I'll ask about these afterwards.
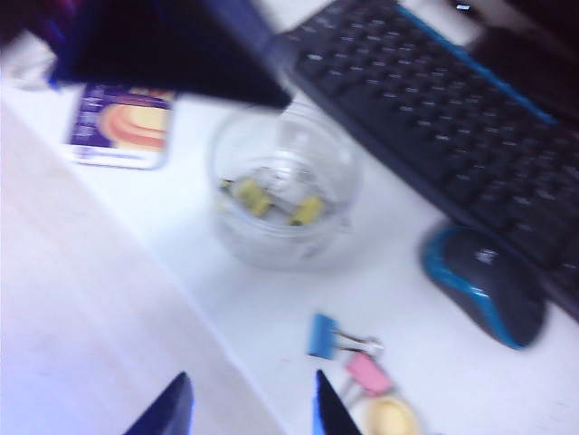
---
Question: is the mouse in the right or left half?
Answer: Right

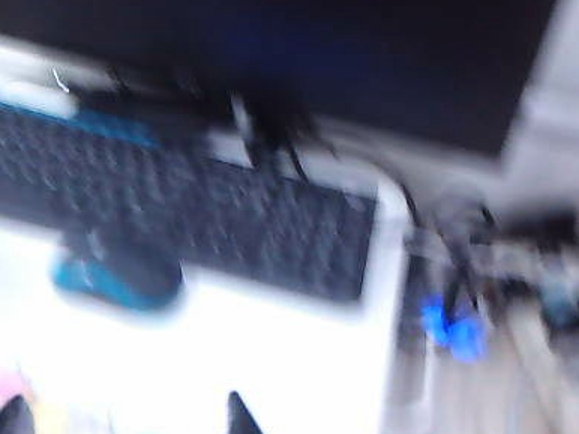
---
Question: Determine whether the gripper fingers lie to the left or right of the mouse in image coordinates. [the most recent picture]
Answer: Right

